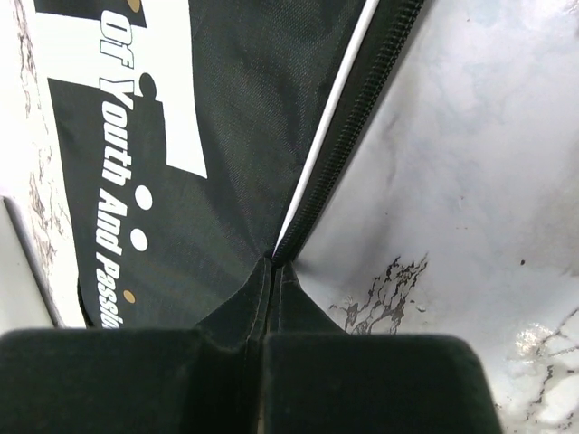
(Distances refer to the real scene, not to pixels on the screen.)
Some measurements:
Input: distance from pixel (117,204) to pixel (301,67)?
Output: 14.1 centimetres
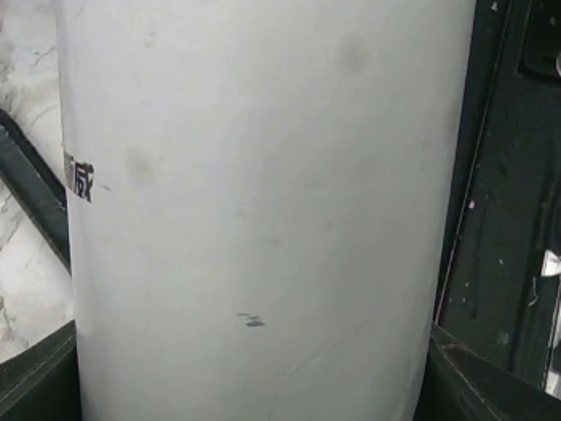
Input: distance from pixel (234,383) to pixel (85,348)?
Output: 2.9 centimetres
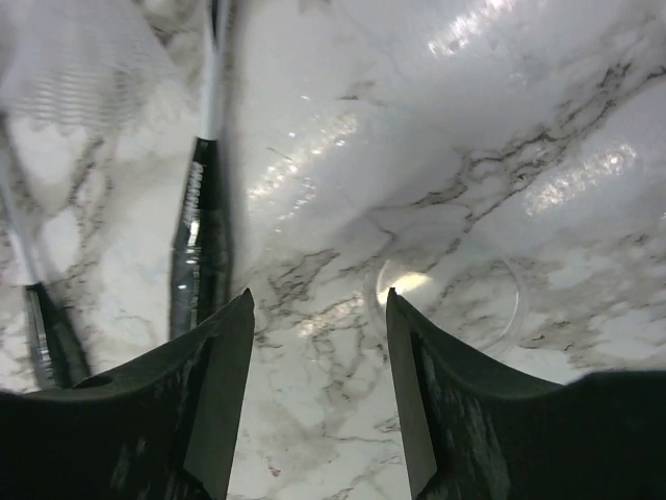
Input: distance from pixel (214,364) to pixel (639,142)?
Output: 15.2 centimetres
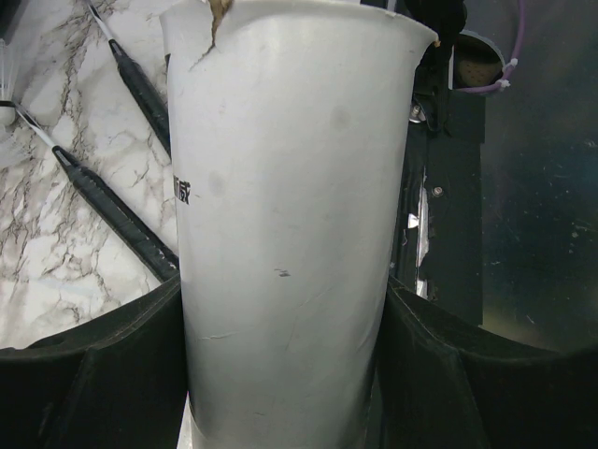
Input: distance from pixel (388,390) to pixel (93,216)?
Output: 34.3 centimetres
